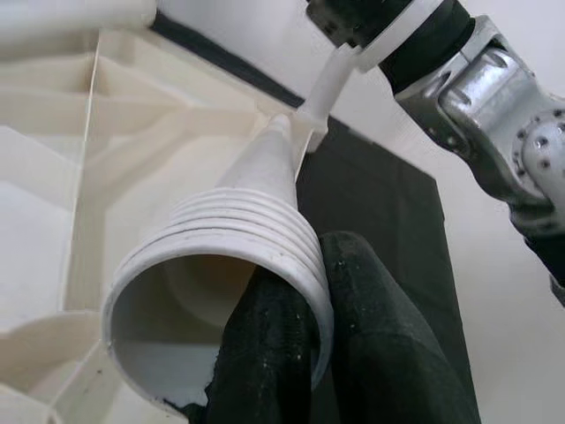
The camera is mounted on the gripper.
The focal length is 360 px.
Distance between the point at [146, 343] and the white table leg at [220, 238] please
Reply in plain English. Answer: About 1.2 in, straight-line.
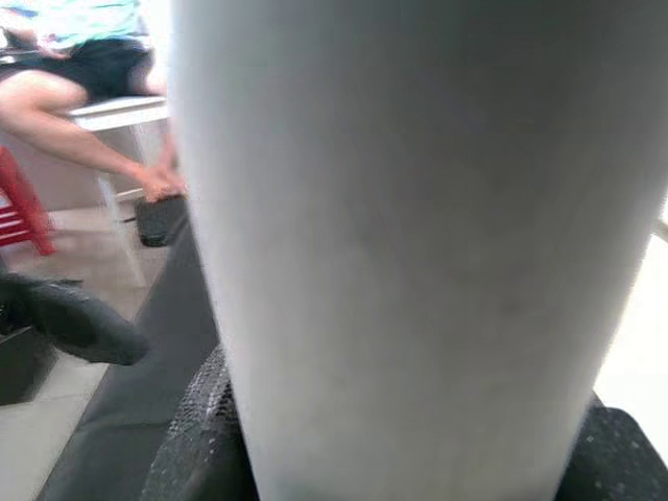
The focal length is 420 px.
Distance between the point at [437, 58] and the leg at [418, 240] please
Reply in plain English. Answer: About 0.7 in, straight-line.
